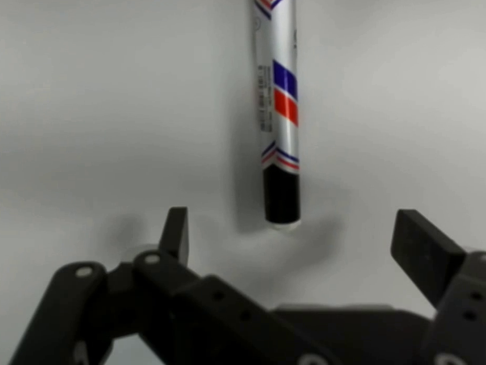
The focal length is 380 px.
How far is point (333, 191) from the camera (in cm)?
17.4
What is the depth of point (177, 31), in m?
0.151
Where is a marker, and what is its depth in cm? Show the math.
Position in the image: (271, 85)
Edges: (258, 109), (297, 107)
Size in pixels = sqrt((297 - 258)^2 + (109 - 107)^2) = 39 px
Physical size ≈ 1.5 cm
Depth = focal length * physical size / size in pixels = 380 * 1.5 / 39 = 14.6 cm
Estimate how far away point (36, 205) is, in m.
0.175
